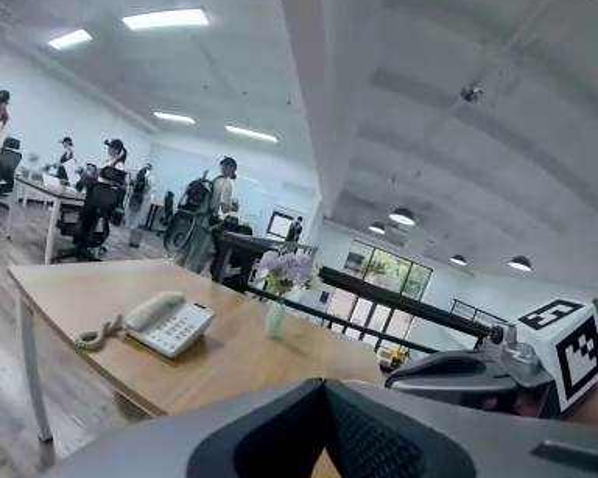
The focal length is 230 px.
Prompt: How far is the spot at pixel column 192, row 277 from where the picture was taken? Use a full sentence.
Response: The image puts the spot at pixel column 192, row 277 at a depth of 1.1m.

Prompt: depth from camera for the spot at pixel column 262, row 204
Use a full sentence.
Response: From the look of it, the spot at pixel column 262, row 204 is 5.8m from the camera.

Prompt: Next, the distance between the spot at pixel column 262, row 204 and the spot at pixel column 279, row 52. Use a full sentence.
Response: Taking depth into account, the spot at pixel column 262, row 204 and the spot at pixel column 279, row 52 are 3.4m apart.

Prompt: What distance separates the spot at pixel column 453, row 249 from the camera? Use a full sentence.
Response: In camera coordinates, the spot at pixel column 453, row 249 has a depth of 5.7m.

